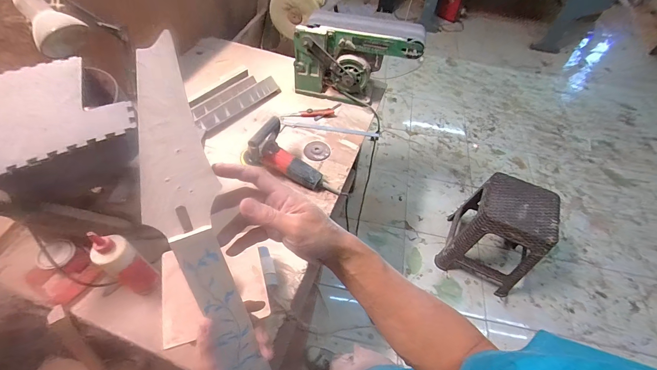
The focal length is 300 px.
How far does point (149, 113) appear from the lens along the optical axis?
11.30 inches

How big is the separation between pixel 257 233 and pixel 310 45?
827 mm

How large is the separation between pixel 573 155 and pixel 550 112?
459 mm

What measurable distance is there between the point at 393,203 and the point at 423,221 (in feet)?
0.645

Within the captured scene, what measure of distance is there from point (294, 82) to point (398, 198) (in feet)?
3.027

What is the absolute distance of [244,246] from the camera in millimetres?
366

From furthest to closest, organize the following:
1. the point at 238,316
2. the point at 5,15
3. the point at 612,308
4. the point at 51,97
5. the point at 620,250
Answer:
the point at 620,250 → the point at 612,308 → the point at 5,15 → the point at 51,97 → the point at 238,316

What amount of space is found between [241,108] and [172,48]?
2.734ft

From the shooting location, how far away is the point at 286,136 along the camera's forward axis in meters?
1.061

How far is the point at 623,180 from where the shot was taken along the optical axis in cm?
179.5

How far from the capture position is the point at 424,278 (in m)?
1.508

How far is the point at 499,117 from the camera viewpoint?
220.8 centimetres

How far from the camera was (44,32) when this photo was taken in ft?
2.288

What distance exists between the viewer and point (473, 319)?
146.7 cm

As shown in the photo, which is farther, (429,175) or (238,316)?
(429,175)

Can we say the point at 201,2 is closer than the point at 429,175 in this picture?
Yes

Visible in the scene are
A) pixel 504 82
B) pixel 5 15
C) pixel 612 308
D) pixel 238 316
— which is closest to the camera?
pixel 238 316

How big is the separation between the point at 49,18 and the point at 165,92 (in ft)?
2.282

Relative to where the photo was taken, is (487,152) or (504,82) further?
(504,82)

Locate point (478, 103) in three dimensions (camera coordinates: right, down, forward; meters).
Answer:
(1.132, -0.615, 2.285)

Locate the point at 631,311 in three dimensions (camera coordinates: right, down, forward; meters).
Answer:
(1.384, 0.578, 1.382)

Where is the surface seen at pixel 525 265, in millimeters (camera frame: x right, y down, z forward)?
(812, 333, 1251)

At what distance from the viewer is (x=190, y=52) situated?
1352mm
